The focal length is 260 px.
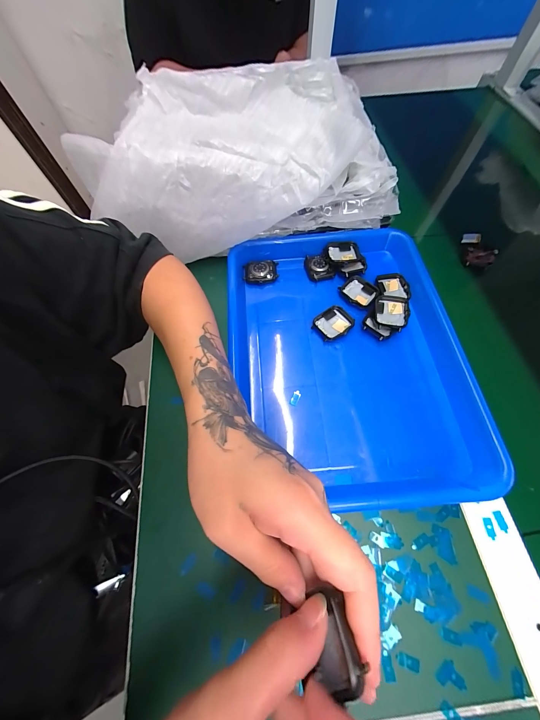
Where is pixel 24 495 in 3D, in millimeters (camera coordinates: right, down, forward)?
(-230, 128, 244)

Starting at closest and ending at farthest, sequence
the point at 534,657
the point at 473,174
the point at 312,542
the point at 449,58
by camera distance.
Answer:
the point at 312,542 → the point at 534,657 → the point at 473,174 → the point at 449,58

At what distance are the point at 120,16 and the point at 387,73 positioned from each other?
92.7 centimetres

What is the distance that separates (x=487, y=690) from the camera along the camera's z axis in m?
0.191

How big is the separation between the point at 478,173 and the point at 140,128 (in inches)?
33.24

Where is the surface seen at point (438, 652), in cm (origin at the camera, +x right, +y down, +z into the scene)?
(13.1, 22.7, 20.1)

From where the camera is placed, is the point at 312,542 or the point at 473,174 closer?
the point at 312,542

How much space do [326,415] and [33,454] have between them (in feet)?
0.966

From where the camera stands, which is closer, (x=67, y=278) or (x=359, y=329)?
(x=67, y=278)

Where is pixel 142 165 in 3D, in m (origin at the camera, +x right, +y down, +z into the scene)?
(-0.134, -0.205, 0.272)

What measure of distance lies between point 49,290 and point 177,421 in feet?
0.554

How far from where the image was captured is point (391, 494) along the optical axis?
0.746ft

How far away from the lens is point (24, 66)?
858mm

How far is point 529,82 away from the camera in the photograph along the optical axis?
54.2cm

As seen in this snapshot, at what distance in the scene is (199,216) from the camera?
311mm

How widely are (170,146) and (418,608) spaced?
48.9 centimetres

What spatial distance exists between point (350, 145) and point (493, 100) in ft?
2.097

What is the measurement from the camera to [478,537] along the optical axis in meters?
0.231

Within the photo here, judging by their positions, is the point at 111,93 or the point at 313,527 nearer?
the point at 313,527

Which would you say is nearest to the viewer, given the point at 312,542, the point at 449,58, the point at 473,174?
the point at 312,542

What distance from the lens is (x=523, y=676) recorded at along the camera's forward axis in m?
0.193

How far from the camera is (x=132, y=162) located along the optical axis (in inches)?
10.68

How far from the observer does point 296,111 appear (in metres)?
0.289
